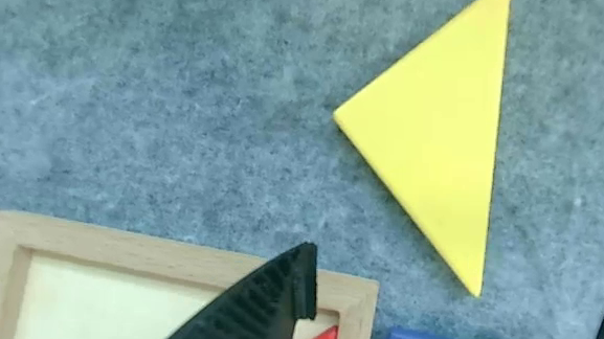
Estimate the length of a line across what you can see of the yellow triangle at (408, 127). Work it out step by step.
Real span ~ 4.7 cm
Edge pixels: (335, 121), (496, 136)
Apparent span = sqrt((496 - 335)**2 + (136 - 121)**2) = 162 px
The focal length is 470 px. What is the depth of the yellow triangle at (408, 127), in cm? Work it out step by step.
Distance = focal length * real span / apparent span = 470 * 4.7 / 162 = 13.6 cm
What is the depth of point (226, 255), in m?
0.14
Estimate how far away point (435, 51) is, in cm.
14.0
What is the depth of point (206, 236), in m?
0.15
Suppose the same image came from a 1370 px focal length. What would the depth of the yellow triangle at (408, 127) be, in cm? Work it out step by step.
Distance = focal length * real span / apparent span = 1370 * 4.7 / 162 = 39.7 cm
